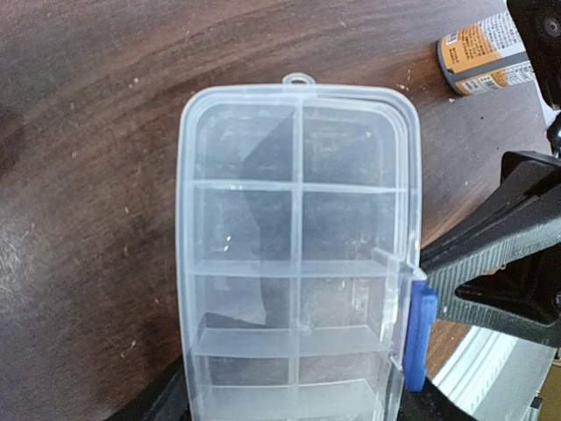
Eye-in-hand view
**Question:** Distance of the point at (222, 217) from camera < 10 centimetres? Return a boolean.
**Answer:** True

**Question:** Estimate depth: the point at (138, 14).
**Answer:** 8.9 centimetres

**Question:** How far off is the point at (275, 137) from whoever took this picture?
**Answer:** 7.5 centimetres

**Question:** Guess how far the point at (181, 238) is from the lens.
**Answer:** 7.6 centimetres

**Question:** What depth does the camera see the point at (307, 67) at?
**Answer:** 12.7 centimetres

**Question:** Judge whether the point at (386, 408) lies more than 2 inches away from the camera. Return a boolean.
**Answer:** True

